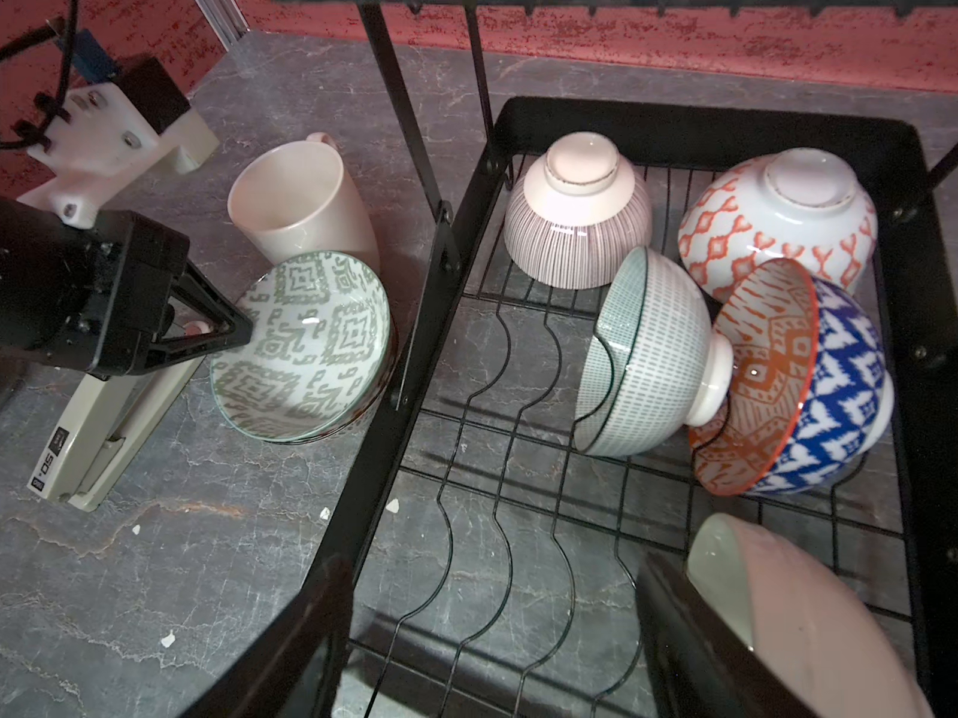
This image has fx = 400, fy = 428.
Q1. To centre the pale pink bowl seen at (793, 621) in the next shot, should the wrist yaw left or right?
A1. right

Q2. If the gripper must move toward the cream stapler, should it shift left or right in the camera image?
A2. left

